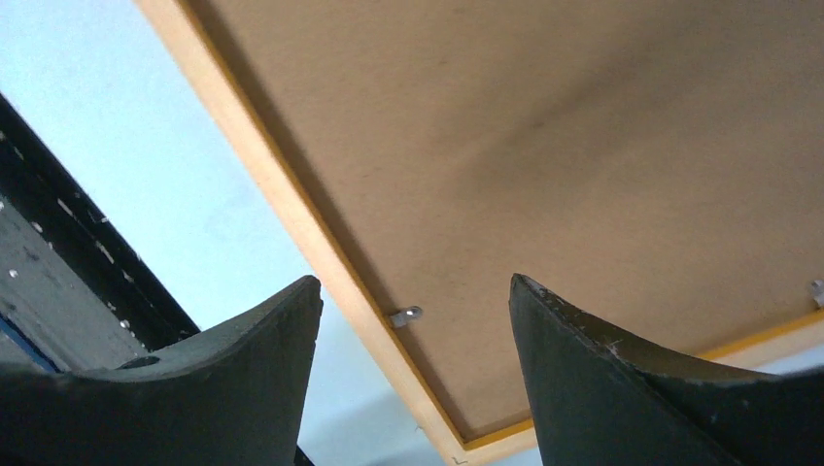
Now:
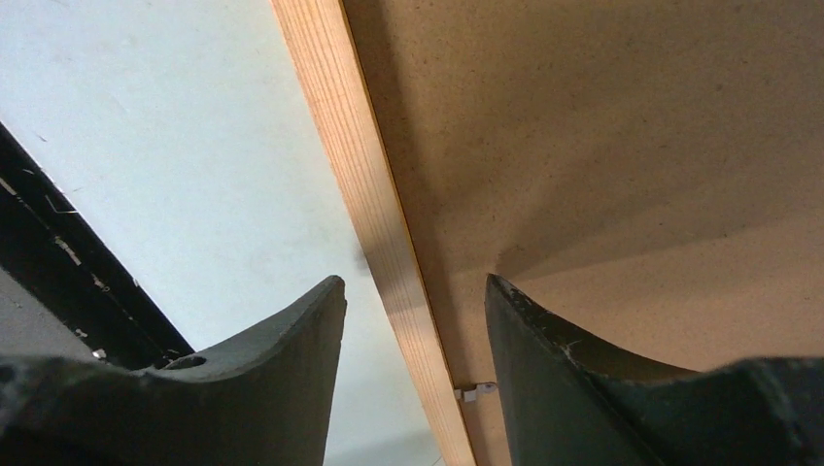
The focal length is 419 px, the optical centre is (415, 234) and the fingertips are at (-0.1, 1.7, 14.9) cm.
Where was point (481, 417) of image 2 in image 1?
[421, 345]
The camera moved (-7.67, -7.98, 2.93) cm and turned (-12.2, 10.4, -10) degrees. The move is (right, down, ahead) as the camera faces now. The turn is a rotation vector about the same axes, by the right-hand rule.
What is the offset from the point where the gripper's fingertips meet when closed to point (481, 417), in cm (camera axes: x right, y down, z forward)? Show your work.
Match in image 1: (421, 345)
Lens distortion: small
Corrected for the turn = (421, 345) rotated by (12.2, -10.4, 10) degrees = (334, 247)
Parallax in y = 247 − 417 = -170 px
Pixels from centre = 247 − 234 = 13 px
Depth = (focal length × move down − pixels from centre × move ahead) ÷ parallax = (419 × (-7.98) − 13 × 2.93) ÷ (-170) = (-3343.62 − 38.09) ÷ (-170) = -3381.71 ÷ (-170) = 19.9 cm
Right of the camera = (x − centre x) × depth ÷ focal length = (481 − 415) × 19.9 ÷ 419 = 3.1 cm
Down from the camera = (y − centre y) × depth ÷ focal length = (417 − 234) × 19.9 ÷ 419 = 8.7 cm
Offset = (right, down, depth) − fingertips = (3.1, 8.7, 19.9) − (-0.1, 1.7, 14.9) = (3.2, 7.0, 5.0) cm
If I closed now, would that point be between the fingertips? no
